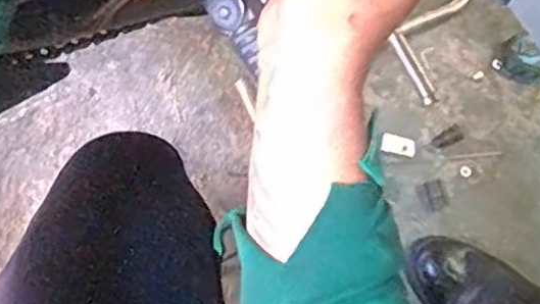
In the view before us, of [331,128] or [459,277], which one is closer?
[331,128]

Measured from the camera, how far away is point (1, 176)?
91.3 cm

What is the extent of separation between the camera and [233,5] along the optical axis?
1.434 ft

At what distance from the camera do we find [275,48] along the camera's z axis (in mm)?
378

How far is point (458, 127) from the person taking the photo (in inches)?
38.70

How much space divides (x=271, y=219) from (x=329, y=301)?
0.05 meters

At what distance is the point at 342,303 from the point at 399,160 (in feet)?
2.06

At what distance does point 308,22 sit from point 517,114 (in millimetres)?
724

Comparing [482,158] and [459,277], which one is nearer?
[459,277]

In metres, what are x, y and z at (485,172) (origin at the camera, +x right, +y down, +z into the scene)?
(0.295, 0.030, 0.972)

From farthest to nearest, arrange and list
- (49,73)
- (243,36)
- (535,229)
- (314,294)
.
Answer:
(535,229) → (49,73) → (243,36) → (314,294)

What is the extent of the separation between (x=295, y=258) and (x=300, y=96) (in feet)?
0.28

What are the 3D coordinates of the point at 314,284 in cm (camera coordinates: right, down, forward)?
(2.3, 7.0, 35.9)

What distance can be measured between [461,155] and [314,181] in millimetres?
655

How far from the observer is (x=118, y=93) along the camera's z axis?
0.96 m

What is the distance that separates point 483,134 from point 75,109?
1.896ft

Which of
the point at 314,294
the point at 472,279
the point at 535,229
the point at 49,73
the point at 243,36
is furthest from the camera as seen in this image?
the point at 535,229

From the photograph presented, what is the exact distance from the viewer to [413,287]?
0.91 meters

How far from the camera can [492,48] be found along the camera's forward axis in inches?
40.31

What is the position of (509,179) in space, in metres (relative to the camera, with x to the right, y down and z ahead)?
(0.330, 0.038, 0.979)

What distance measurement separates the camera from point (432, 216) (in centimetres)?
94.6

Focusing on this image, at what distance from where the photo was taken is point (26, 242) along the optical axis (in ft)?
1.99

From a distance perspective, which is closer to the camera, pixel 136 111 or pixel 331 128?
pixel 331 128
